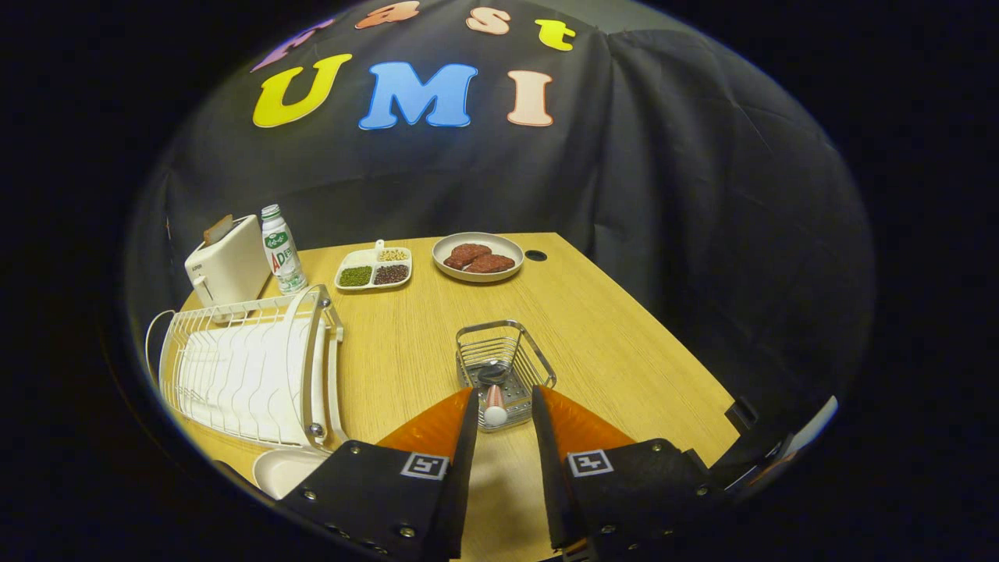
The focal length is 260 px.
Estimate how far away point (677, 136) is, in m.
0.567
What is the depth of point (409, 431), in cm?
8.9
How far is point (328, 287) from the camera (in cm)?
39.9
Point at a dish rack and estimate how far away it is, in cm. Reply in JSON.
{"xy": [501, 360], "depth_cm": 29.3}
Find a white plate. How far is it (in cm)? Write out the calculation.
Location: (501, 247)
Endpoints: (433, 257), (523, 257)
Apparent size = 523 - 433 = 90 px
Actual size ≈ 18.7 cm
Distance = focal length * actual size / apparent size = 260 * 18.7 / 90 = 54.0 cm
